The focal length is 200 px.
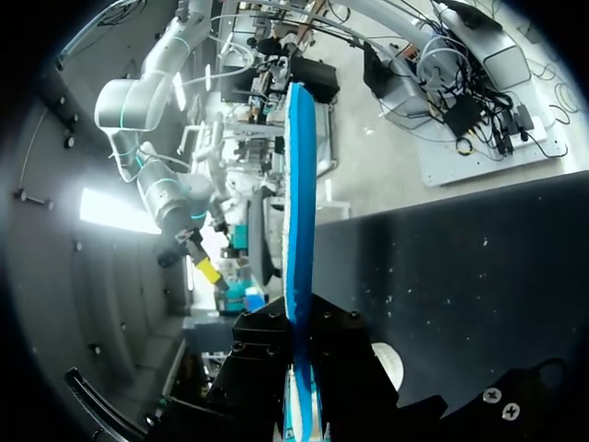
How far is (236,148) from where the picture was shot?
12.020ft

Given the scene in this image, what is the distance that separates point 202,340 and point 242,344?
2034 mm

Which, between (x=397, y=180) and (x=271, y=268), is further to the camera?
(x=271, y=268)

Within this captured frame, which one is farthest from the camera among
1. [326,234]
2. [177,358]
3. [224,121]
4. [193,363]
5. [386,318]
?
[193,363]

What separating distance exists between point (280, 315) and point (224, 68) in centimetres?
216.3

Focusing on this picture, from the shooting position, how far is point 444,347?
126 mm

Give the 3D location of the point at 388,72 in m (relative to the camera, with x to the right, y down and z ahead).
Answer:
(0.408, -0.709, 0.614)

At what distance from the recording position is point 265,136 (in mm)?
1957

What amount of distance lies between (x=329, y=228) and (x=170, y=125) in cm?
475.9

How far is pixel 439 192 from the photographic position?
779 mm

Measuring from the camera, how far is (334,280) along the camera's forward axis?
0.351 m

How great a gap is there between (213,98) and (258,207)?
4.976 metres

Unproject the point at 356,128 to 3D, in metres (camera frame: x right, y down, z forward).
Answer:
(0.471, -0.817, 1.431)

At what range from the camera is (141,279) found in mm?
3094

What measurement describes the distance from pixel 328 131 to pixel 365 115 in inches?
19.96

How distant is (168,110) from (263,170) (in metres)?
2.783

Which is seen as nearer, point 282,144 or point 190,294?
point 282,144

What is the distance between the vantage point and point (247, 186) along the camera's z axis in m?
4.854

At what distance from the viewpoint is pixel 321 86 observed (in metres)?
1.588

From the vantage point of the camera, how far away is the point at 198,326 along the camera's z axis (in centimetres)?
150.9

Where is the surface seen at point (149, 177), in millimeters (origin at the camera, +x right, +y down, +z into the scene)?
(-366, -120, 357)

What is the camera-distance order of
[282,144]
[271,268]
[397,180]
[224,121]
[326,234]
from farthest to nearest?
[282,144]
[224,121]
[271,268]
[397,180]
[326,234]

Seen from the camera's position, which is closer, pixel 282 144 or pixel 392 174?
pixel 392 174
